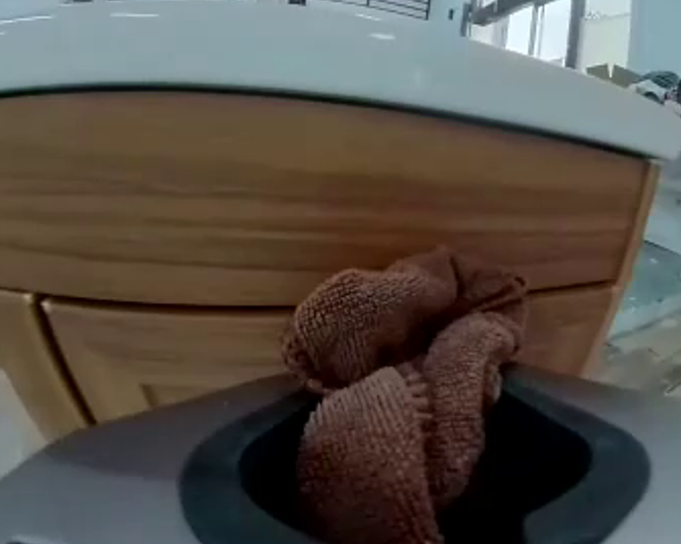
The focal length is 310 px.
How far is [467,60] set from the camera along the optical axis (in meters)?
0.076

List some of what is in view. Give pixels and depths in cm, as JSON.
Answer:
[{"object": "brown cloth", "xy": [394, 410], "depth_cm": 6.8}]

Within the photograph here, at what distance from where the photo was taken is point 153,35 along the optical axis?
0.069 meters

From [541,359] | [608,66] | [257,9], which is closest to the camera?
[257,9]

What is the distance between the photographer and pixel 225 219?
0.097m

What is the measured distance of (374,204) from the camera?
9.9 cm

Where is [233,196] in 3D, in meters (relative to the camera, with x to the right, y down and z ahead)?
(-0.034, -0.022, 0.094)

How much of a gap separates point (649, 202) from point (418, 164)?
0.144 m

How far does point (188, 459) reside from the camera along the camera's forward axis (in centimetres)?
5.9

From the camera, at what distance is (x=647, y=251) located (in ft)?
3.901

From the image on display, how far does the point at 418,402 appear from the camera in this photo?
0.069 metres

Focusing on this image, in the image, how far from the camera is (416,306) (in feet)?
0.287

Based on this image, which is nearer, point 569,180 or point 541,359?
point 569,180

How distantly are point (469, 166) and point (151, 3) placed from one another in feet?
0.378

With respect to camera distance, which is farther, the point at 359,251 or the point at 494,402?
the point at 359,251

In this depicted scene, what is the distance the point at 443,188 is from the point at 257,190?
0.061 m

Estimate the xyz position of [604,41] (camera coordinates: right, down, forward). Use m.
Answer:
(2.315, -2.027, 1.623)

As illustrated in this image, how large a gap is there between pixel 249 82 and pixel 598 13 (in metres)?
3.630
